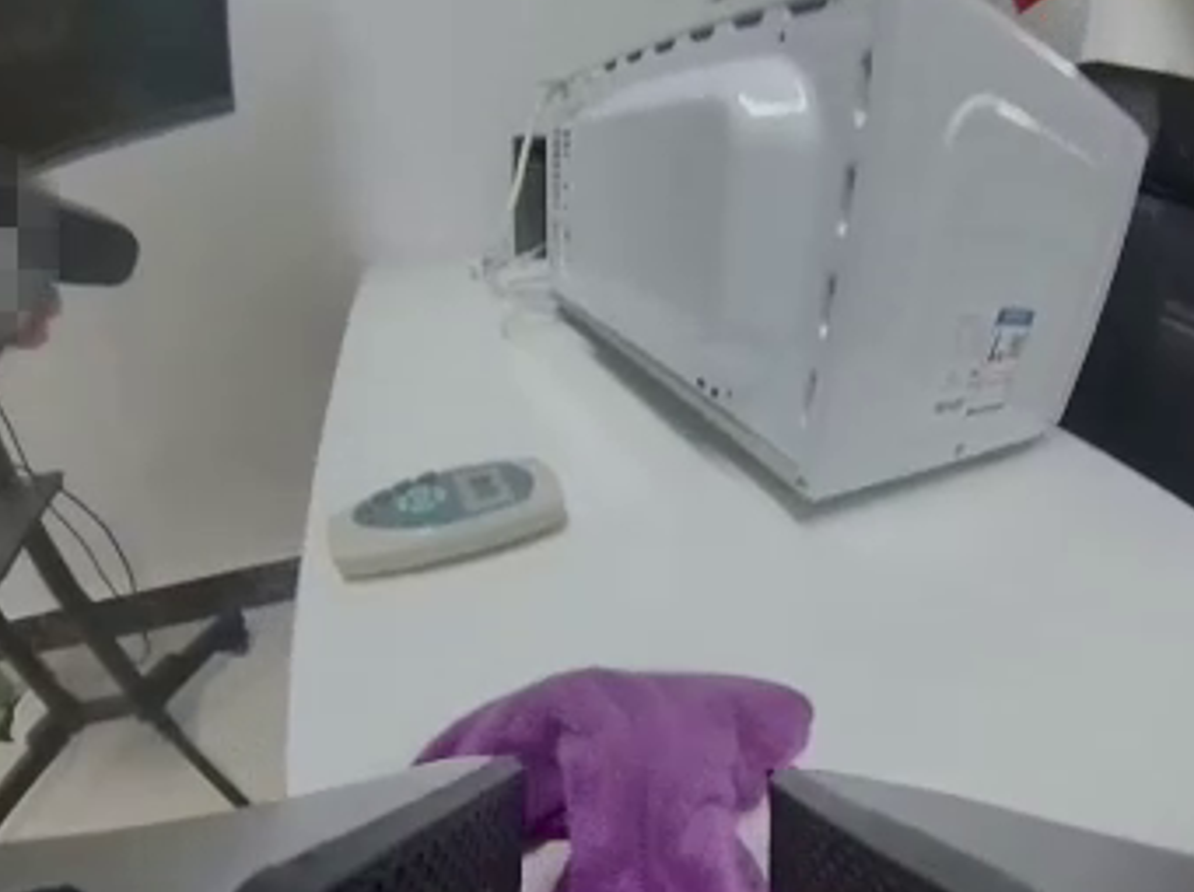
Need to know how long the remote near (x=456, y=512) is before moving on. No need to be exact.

Around 11 cm.

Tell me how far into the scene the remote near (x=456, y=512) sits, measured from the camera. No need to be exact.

Around 24 cm.

